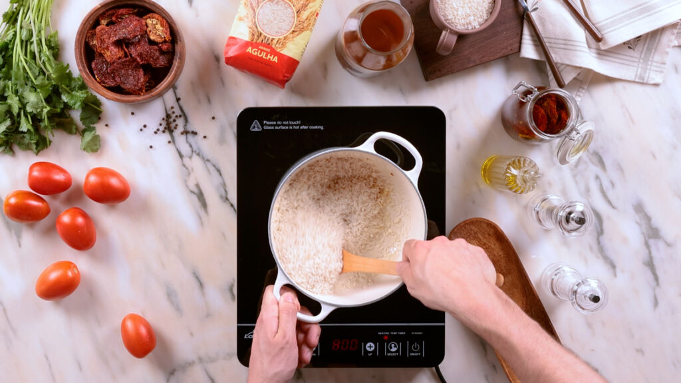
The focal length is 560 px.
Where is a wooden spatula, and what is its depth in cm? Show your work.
Pixel: (380, 266)
Edge pixels: (343, 262), (503, 280)
Span in the image = sqrt((503 - 343)^2 + (280 - 262)^2) = 161 px
Actual span: about 20.4 cm
Depth = focal length * actual span / span in the image = 560 * 20.4 / 161 = 71.0 cm
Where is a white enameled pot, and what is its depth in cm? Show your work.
Pixel: (401, 191)
Edge pixels: (315, 322), (401, 137)
Span in the image = sqrt((401 - 315)^2 + (322 - 137)^2) = 204 px
Actual span: about 25.5 cm
Depth = focal length * actual span / span in the image = 560 * 25.5 / 204 = 70.0 cm
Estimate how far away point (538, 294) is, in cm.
85.1
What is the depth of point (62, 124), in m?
0.812
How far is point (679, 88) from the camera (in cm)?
85.9
